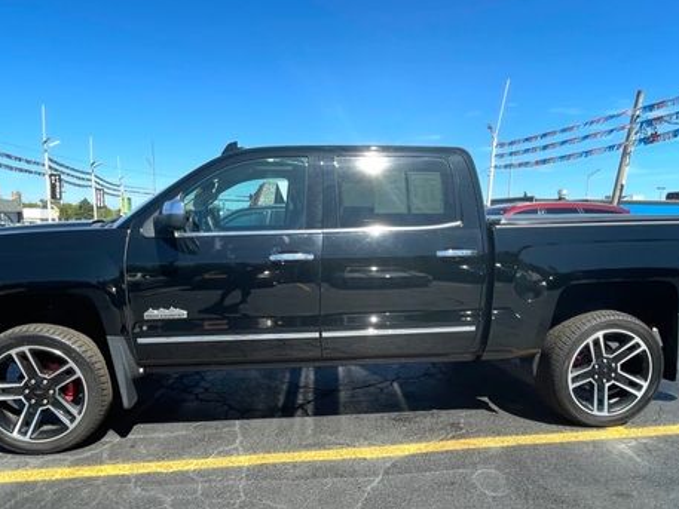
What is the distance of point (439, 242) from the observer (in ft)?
9.71

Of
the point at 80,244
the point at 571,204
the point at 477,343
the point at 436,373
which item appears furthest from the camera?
the point at 571,204

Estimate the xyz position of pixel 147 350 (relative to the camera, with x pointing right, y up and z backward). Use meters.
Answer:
(-1.27, -0.64, -2.75)

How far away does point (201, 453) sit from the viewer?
2741 millimetres

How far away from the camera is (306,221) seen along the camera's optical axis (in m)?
2.87

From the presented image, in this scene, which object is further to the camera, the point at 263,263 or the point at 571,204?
the point at 571,204

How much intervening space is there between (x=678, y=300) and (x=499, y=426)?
5.01ft

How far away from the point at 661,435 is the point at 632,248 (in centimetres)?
129

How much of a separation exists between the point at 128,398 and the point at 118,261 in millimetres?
904

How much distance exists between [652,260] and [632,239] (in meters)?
0.21

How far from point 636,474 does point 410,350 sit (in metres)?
1.41

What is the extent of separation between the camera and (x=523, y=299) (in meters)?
3.09

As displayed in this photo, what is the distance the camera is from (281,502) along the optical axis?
2.30 metres

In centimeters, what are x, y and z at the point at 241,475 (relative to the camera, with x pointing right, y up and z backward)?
(-59, -131, -253)

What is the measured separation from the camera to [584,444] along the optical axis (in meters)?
3.03

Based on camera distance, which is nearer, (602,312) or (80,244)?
(80,244)

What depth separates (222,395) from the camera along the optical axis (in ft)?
11.9

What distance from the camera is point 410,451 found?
112 inches

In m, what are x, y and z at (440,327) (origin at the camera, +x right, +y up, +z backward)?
(0.68, -0.50, -3.05)

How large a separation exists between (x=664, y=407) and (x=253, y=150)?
372cm

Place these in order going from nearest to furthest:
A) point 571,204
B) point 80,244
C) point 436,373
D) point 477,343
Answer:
1. point 80,244
2. point 477,343
3. point 436,373
4. point 571,204

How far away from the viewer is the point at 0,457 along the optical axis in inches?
103
